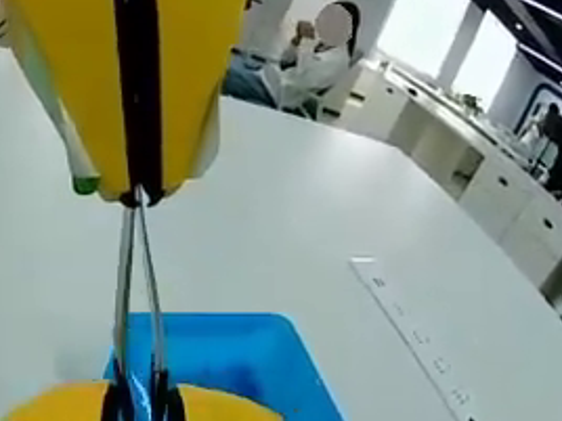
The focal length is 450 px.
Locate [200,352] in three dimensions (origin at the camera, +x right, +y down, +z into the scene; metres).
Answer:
(-0.047, 0.090, 0.267)

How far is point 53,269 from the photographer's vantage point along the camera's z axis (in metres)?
0.283

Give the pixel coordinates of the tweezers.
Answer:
(124,273)

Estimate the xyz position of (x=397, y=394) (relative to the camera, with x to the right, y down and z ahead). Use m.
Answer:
(0.114, 0.162, 0.368)

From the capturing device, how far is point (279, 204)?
1.794 feet

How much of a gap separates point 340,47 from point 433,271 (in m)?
1.826

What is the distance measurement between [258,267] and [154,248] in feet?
0.345

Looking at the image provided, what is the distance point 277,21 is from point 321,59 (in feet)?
8.227

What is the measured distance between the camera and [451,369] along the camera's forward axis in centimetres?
44.3

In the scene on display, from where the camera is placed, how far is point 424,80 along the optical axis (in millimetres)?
5292

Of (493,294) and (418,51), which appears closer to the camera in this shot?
(493,294)

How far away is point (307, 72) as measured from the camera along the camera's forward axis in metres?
2.150

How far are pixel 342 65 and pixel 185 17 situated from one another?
89.40 inches

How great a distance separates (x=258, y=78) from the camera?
86.90 inches

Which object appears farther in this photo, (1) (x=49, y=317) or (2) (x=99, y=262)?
(2) (x=99, y=262)

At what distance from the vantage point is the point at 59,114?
0.065 meters

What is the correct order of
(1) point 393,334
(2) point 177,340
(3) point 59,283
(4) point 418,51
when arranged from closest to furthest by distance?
1. (2) point 177,340
2. (3) point 59,283
3. (1) point 393,334
4. (4) point 418,51

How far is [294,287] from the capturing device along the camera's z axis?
42.1cm
